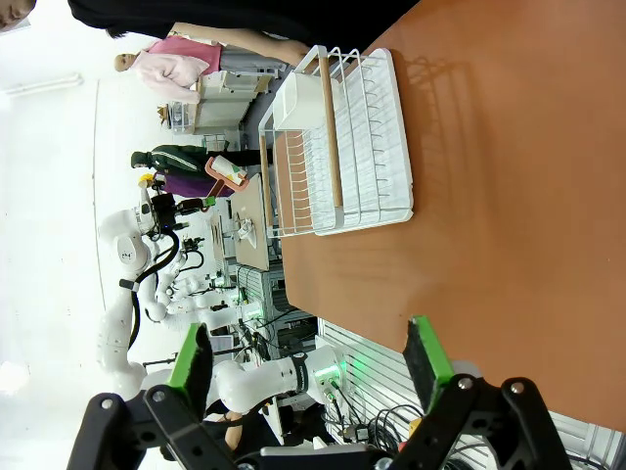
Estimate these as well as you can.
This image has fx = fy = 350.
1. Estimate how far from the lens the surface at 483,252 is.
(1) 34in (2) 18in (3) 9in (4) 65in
2
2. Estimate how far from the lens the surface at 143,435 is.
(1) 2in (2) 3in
2
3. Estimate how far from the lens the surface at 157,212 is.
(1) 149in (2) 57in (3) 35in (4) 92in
3
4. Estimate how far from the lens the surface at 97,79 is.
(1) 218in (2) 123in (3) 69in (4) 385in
2
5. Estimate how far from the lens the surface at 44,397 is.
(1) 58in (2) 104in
2
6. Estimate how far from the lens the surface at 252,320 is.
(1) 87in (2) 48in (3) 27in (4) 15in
1
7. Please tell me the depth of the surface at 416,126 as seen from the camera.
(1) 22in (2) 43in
1
